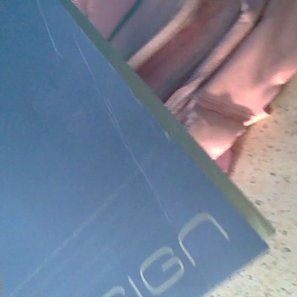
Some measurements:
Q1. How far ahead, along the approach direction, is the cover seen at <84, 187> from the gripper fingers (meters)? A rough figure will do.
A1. 0.06 meters

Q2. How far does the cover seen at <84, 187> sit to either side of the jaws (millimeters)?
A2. left 29 millimeters

